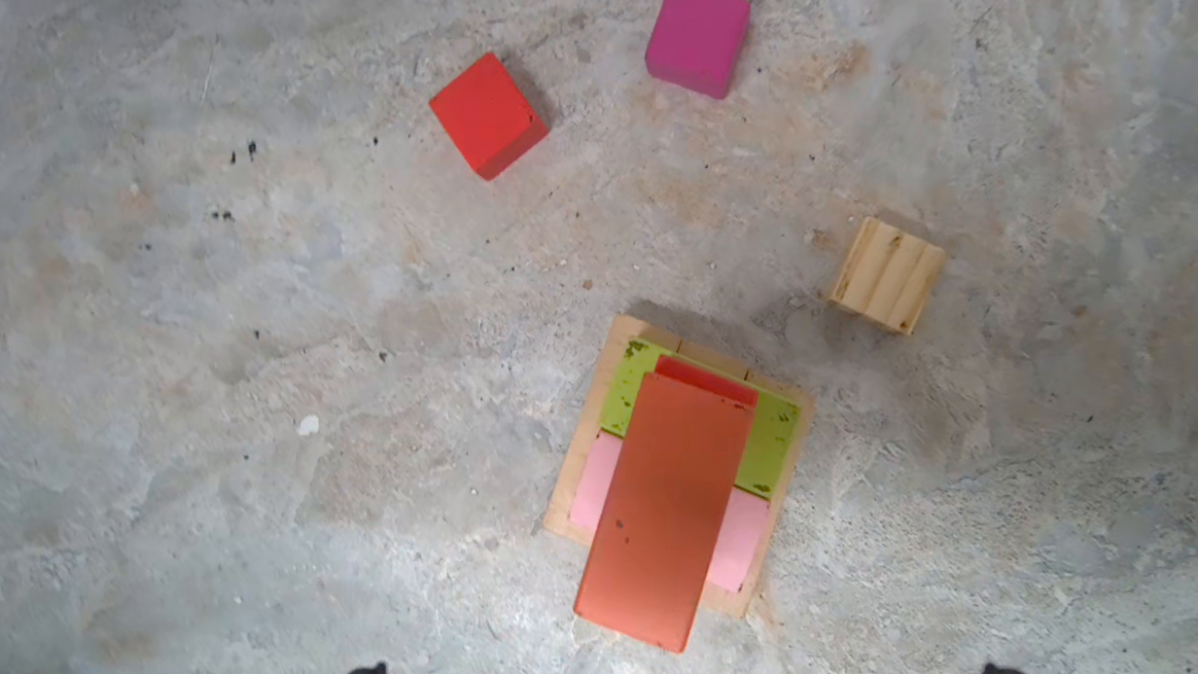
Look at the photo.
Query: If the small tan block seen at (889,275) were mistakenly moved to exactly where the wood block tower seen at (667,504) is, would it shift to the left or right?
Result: left
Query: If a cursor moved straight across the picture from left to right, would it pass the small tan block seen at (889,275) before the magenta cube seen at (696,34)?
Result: no
